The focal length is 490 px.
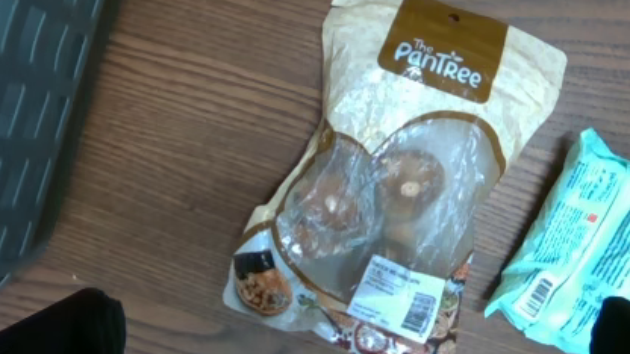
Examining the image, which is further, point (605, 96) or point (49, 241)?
point (49, 241)

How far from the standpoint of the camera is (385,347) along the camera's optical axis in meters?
0.29

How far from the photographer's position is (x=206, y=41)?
32.5 cm

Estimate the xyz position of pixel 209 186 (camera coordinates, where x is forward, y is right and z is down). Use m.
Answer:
(0.325, -0.067, 0.006)

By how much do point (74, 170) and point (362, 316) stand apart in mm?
208

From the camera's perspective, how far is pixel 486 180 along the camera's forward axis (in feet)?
0.93

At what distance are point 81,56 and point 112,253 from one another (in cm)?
12.7

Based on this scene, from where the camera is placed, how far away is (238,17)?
323 millimetres

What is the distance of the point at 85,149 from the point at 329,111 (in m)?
0.17

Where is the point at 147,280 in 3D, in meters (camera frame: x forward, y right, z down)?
(0.330, -0.107, 0.066)

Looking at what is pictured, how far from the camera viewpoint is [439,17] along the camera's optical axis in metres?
0.30

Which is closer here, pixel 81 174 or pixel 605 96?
pixel 605 96

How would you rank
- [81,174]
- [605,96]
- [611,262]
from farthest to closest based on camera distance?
[81,174] > [605,96] > [611,262]

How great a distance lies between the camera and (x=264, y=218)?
30.0 cm

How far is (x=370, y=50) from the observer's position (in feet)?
0.94

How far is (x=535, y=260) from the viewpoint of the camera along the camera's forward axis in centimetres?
28.8

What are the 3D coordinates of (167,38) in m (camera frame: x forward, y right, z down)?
(0.327, -0.097, -0.092)

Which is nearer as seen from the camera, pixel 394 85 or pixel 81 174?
pixel 394 85

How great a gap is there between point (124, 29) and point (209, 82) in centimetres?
6.8

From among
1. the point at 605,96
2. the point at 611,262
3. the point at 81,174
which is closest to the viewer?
the point at 611,262

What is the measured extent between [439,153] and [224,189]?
13.9 cm

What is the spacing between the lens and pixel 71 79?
27.9cm

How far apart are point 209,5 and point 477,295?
25.7 cm
